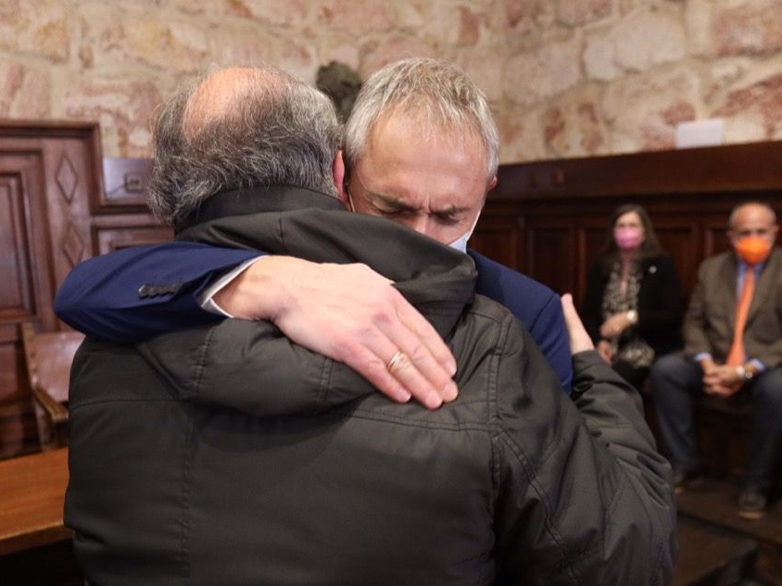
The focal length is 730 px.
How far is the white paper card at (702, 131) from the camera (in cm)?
403.5
